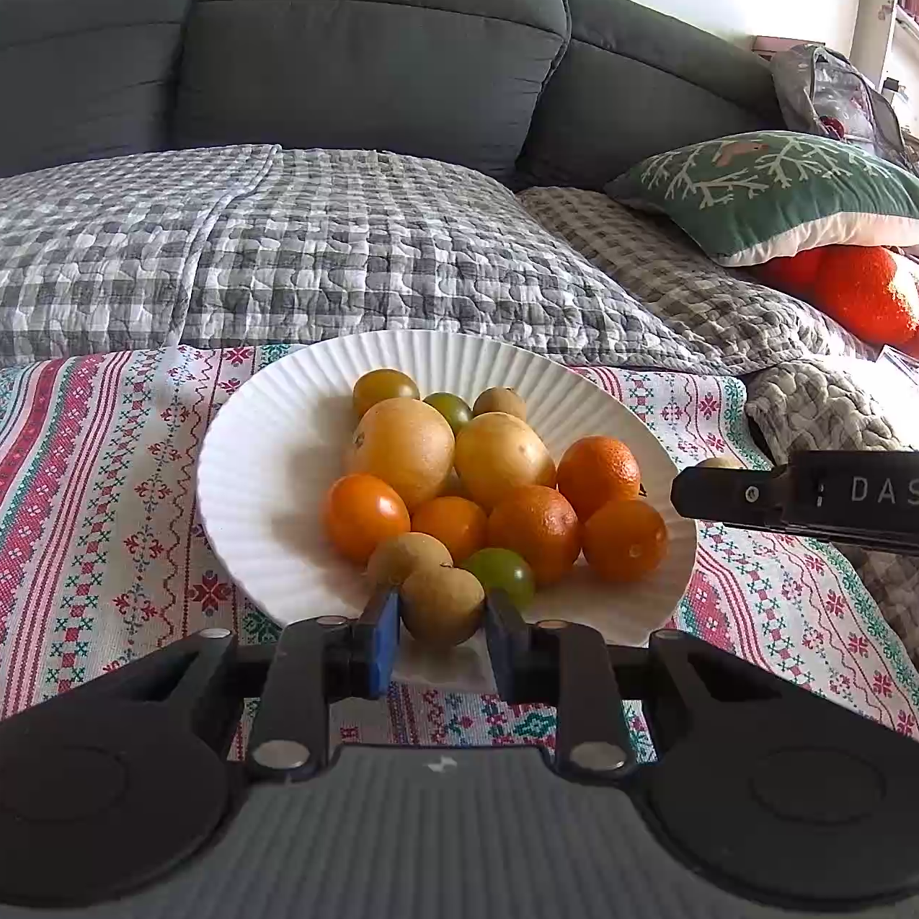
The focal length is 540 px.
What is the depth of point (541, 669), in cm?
9.6
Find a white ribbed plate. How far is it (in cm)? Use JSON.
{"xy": [274, 445], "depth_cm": 22.8}
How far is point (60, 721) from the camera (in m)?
0.06
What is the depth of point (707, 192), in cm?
45.3
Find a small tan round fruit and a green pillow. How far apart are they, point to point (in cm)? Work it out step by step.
Small tan round fruit: at (442, 601), depth ≈ 14.5 cm
Green pillow: at (755, 198), depth ≈ 40.8 cm
Offset in the image plane ≈ 43.3 cm
Depth offset = 40.8 - 14.5 = 26.3 cm
Distance = √(offset in the image plane² + depth offset²) = √(43.3² + 26.3²) = 50.7 cm
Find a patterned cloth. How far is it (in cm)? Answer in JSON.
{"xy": [46, 549], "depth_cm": 18.9}
